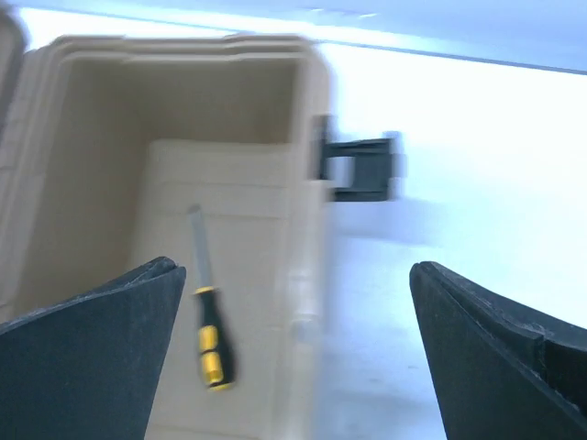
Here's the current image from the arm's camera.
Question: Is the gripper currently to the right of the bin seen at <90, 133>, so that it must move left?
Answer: Yes.

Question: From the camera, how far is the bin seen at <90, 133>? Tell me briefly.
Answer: The z-distance from the camera to the bin seen at <90, 133> is 35.7 cm.

